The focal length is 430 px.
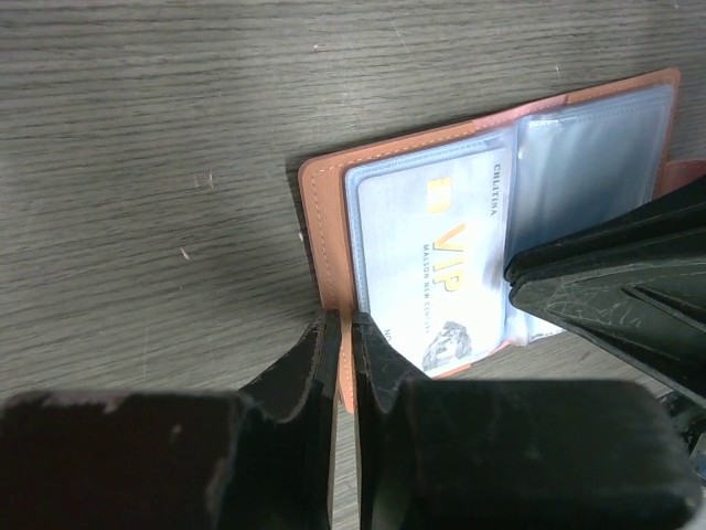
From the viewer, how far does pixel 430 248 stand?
0.15 m

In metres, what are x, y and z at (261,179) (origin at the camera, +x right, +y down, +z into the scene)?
(-0.026, -0.025, 0.123)

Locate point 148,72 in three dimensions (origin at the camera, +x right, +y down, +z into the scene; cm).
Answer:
(-4.9, -4.6, 10.1)

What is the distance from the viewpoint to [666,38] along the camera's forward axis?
0.16 m

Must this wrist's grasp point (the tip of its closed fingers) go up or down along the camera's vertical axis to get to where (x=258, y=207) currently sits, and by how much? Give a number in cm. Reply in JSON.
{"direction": "up", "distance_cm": 3.6}

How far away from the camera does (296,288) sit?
5.61 inches

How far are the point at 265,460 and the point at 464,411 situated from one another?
21mm

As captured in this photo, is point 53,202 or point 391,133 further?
point 391,133

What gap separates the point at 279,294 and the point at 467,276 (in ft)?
0.23

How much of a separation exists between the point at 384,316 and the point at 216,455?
12.7 centimetres

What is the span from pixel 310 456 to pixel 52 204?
0.09m

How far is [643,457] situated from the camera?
0.03 m

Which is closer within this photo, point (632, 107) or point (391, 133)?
point (391, 133)

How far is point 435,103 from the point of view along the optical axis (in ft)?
0.44

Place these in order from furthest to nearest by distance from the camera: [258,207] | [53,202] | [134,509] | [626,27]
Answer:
[626,27], [258,207], [53,202], [134,509]

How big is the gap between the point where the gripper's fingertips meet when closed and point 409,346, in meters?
0.03

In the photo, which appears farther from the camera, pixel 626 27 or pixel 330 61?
pixel 626 27

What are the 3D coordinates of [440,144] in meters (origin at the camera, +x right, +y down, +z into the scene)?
(0.028, -0.039, 0.139)

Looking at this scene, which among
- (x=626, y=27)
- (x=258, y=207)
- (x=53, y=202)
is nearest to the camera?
(x=53, y=202)

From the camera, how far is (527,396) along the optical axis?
0.111ft

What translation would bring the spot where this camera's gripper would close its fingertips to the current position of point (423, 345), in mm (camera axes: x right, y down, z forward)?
(30, 12, 19)

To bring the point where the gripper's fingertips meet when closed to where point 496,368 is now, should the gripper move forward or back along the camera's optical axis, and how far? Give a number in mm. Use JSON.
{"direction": "forward", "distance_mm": 57}

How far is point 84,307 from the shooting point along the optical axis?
0.387 ft

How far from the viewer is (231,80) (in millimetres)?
109

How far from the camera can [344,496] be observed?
0.660ft

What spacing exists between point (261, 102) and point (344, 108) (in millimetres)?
24

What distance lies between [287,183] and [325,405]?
0.07 metres
